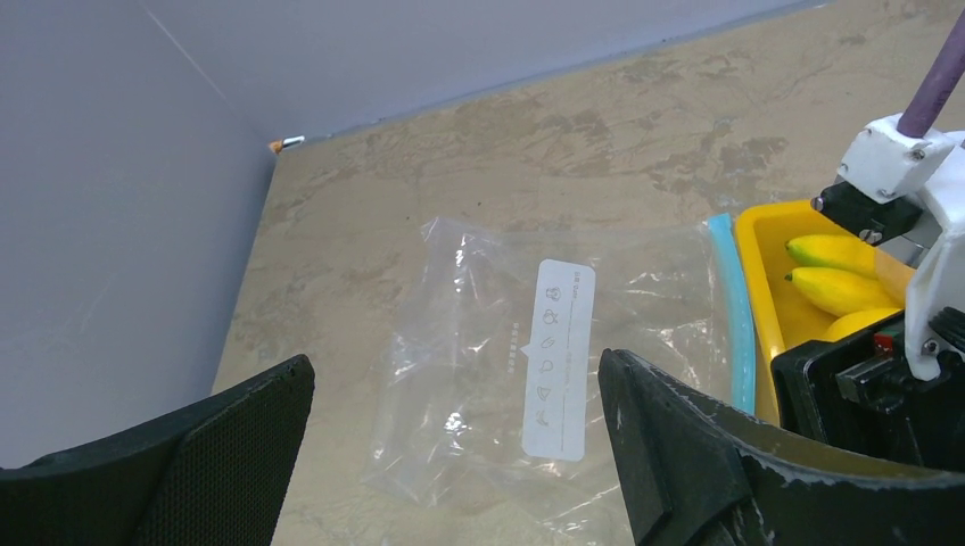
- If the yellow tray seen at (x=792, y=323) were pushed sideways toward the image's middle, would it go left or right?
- Left.
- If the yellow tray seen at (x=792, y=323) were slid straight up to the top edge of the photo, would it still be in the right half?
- Yes.
